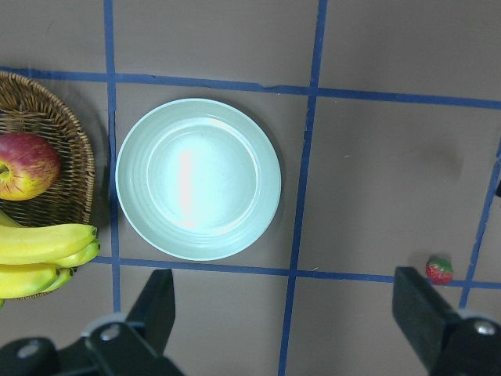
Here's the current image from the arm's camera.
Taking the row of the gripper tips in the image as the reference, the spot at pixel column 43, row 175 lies above it.
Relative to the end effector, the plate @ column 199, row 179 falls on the left.
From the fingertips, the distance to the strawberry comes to 38.3 cm.
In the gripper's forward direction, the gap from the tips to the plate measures 29.6 cm.
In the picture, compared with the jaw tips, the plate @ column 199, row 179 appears higher.
